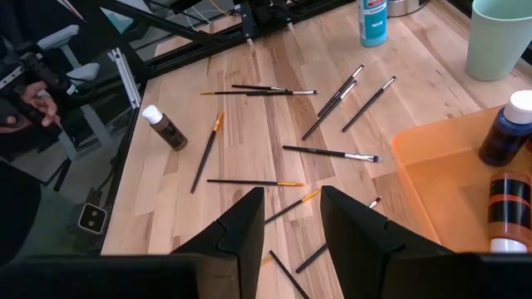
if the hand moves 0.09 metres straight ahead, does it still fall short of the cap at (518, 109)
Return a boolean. true
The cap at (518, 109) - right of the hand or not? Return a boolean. true
